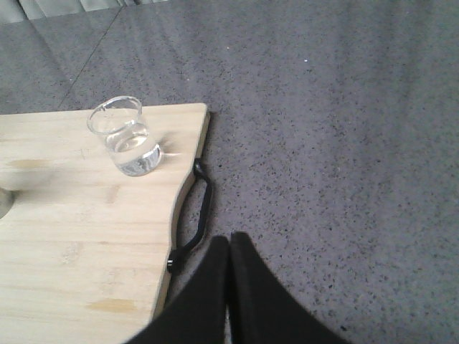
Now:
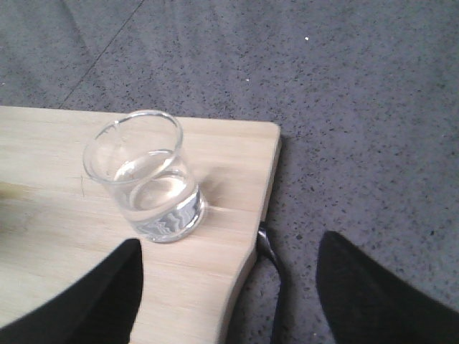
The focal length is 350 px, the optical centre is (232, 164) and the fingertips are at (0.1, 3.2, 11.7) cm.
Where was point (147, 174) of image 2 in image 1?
[125, 133]
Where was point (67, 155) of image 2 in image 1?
[69, 138]
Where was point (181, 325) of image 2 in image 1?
[150, 211]
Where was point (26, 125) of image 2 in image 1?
[35, 124]
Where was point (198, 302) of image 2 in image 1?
[159, 200]
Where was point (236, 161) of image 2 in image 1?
[180, 127]
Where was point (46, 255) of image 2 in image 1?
[66, 193]
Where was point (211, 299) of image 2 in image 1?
[167, 197]
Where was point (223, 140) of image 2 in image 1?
[171, 116]
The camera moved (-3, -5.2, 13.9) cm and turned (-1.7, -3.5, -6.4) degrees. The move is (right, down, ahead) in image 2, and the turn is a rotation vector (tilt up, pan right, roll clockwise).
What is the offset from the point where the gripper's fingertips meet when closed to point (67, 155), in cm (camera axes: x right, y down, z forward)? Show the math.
Match in image 1: (69, 138)
Lens distortion: small
With the camera's turn undone = (69, 138) rotated by (1.7, 3.5, 6.4) degrees = (98, 112)
Shift in y = 112 − 155 = -43 px
Pixels from centre = 112 − 164 = -52 px
Depth = (focal length × move down − pixels from centre × move ahead) / shift = (350 × (-5.2) − (-52) × 13.9) / (-43) = (-1820 − (-722.8)) / (-43) = -1097.2 / (-43) = 25.5 cm
Right of the camera ≈ -11.9 cm
Down from the camera ≈ -0.6 cm
Offset = (right, down, depth) − fingertips = (-11.9, -0.6, 25.5) − (0.1, 3.2, 11.7) = (-12.0, -3.8, 13.8) cm
Between the fingers? no
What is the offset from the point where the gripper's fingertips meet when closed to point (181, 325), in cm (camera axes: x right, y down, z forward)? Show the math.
Match in image 1: (150, 211)
Lens distortion: small
With the camera's turn undone = (150, 211) rotated by (1.7, 3.5, 6.4) degrees = (168, 192)
Shift in y = 192 − 325 = -133 px
Pixels from centre = 192 − 164 = 28 px
Depth = (focal length × move down − pixels from centre × move ahead) / shift = (350 × (-5.2) − 28 × 13.9) / (-133) = (-1820 − 389.2) / (-133) = -2209.2 / (-133) = 16.6 cm
Right of the camera = (x − centre x) × depth / focal length = (181 − 232) × 16.6 / 350 = -2.4 cm
Down from the camera = (y − centre y) × depth / focal length = (325 − 164) × 16.6 / 350 = 7.6 cm
Offset = (right, down, depth) − fingertips = (-2.4, 7.6, 16.6) − (0.1, 3.2, 11.7) = (-2.5, 4.4, 4.9) cm
Between the fingers? no
